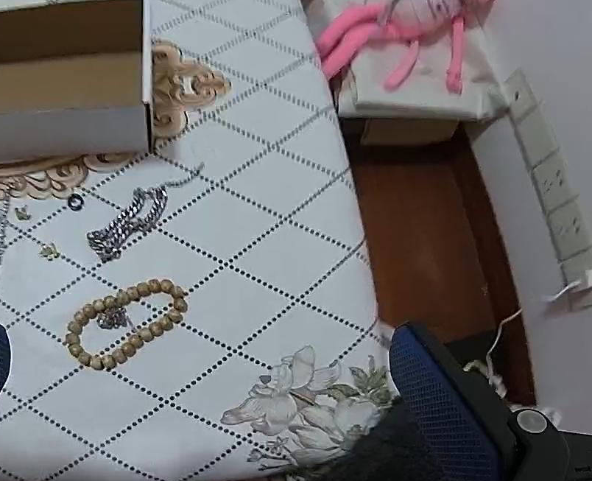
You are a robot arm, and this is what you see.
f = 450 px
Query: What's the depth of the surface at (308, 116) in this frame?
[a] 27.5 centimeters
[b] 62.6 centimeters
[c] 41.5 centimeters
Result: [c]
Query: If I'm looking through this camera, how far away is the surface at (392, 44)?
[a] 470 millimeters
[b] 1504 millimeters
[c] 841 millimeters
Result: [c]
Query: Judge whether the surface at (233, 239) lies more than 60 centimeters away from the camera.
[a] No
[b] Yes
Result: [a]
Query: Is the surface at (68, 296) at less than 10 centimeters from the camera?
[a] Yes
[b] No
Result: [b]
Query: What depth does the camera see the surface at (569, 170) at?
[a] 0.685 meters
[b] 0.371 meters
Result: [a]
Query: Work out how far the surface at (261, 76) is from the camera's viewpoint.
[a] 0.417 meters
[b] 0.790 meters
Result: [a]
